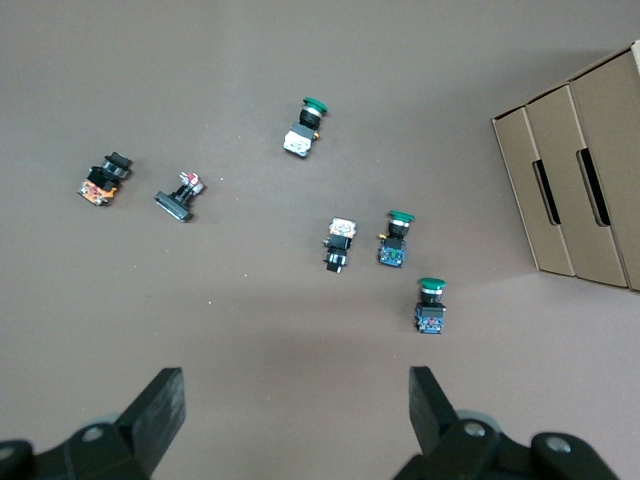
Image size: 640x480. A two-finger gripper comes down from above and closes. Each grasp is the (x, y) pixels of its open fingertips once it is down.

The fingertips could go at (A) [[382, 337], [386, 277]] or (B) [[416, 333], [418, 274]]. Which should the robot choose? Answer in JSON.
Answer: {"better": "B", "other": "misses"}

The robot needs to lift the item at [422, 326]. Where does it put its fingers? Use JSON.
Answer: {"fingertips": [[409, 302], [447, 306]]}

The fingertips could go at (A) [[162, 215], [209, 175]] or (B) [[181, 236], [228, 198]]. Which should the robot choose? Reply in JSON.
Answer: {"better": "A", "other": "misses"}

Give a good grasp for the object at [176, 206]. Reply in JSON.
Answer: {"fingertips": [[180, 225], [190, 166]]}

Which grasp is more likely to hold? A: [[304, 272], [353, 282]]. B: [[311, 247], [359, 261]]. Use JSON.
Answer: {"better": "B", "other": "misses"}

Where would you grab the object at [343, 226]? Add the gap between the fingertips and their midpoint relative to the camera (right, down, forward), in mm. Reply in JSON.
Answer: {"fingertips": [[319, 240], [357, 250]], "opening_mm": 58, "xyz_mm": [24, 6, 571]}

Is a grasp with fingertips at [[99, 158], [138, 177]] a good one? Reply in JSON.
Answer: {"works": true}

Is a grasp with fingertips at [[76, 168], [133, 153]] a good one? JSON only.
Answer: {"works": false, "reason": "slips"}

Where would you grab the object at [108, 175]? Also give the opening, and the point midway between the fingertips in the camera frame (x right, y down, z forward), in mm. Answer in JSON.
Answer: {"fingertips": [[88, 165], [126, 200]], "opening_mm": 73, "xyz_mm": [-310, -84, 554]}

